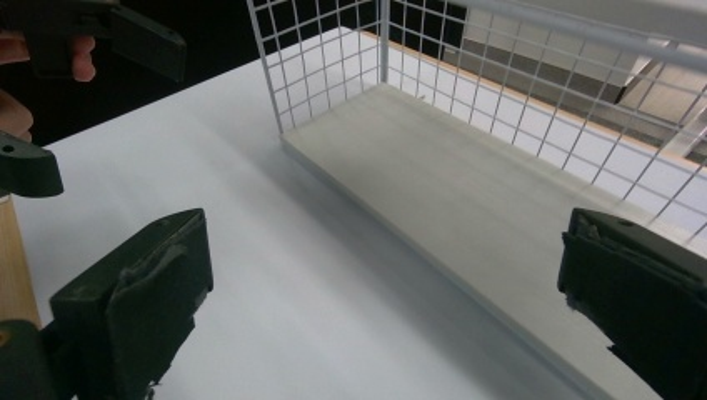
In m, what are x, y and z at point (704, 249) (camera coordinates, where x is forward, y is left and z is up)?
(0.256, -0.250, -0.035)

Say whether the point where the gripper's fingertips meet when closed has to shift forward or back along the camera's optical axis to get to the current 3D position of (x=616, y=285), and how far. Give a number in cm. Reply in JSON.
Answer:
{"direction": "back", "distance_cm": 4.0}

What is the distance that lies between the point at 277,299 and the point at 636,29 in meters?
0.252

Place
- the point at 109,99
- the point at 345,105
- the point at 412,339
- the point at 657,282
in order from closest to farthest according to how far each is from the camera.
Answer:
the point at 657,282 → the point at 412,339 → the point at 345,105 → the point at 109,99

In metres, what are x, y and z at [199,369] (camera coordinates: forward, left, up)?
(0.242, 0.103, -0.114)

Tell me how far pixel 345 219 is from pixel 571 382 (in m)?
0.196

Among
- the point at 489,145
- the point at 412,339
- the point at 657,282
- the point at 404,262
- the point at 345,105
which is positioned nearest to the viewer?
the point at 657,282

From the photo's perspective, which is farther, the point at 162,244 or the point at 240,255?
the point at 240,255

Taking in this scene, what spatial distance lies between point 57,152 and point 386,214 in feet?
1.297

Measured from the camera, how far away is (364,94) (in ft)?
1.414

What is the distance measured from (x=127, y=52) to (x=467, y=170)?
268mm

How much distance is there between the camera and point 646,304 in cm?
6.6

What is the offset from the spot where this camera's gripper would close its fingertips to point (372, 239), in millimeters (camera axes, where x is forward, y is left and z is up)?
(191, -8, -27)

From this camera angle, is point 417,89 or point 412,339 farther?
point 417,89

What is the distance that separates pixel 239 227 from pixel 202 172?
95 mm

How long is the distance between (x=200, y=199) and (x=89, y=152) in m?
0.177

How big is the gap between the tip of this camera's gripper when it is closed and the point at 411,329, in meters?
0.163

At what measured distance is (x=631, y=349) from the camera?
0.070 meters

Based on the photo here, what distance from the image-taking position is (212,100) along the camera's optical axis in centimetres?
47.6

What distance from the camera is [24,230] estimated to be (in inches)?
13.30

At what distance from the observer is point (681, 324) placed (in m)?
0.061

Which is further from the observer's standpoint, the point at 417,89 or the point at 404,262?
the point at 417,89

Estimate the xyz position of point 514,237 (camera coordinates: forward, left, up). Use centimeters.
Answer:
(27.5, -12.3, -2.9)

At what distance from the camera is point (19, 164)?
119 millimetres

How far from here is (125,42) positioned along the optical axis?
0.643 ft

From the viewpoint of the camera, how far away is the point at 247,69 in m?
0.527

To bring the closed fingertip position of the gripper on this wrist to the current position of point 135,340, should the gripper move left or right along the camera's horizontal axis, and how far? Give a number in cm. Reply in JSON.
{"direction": "left", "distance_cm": 4.5}
